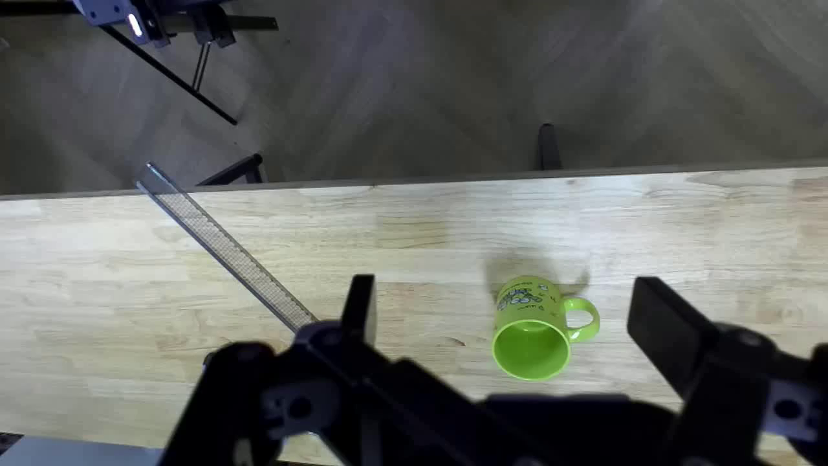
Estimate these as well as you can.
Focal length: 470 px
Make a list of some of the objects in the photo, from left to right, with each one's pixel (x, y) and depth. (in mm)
metal ruler: [152, 181]; 656 mm
green mug: [532, 338]; 600 mm

